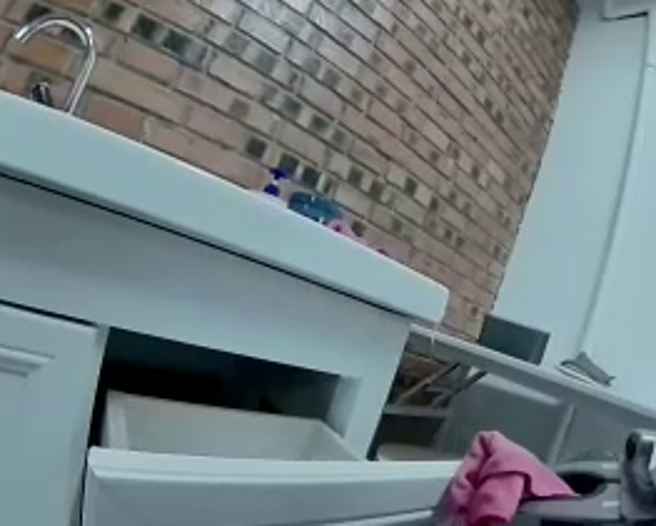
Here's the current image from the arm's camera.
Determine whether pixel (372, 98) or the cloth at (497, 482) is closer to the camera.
The cloth at (497, 482)
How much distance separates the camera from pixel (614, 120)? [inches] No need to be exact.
45 inches
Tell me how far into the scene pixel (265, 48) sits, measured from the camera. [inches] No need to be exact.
32 inches
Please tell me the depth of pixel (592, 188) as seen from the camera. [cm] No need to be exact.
114 centimeters
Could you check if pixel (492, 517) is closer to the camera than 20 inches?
Yes
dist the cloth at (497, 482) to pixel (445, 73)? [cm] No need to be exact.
113 centimeters
